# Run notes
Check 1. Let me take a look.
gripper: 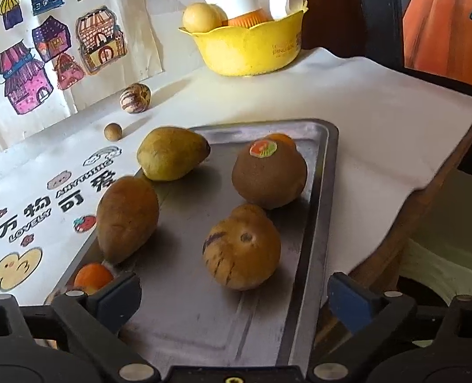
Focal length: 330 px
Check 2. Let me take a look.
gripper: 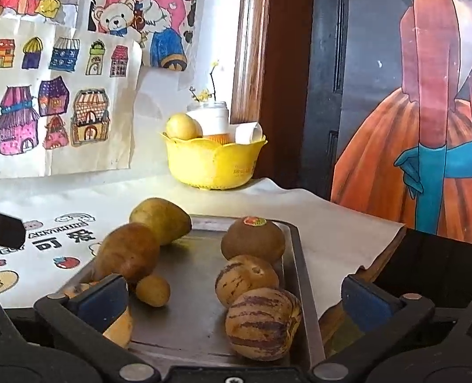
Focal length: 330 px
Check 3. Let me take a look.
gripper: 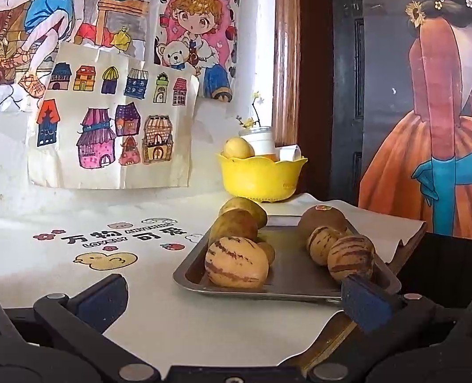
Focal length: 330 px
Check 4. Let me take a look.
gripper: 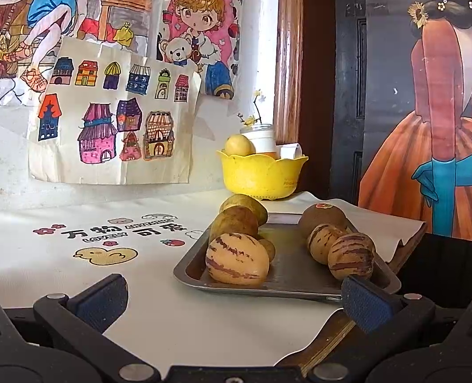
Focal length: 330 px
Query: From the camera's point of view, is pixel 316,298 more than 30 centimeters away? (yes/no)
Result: no
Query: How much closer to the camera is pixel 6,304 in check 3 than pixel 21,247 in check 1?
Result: 9.8 centimeters
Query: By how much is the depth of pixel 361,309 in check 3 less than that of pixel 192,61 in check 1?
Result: 49.5 centimeters
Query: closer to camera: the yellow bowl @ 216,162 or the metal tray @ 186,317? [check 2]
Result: the metal tray
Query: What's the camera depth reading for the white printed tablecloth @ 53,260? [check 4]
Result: 30.1 centimeters
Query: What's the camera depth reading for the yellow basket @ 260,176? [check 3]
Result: 68.5 centimeters
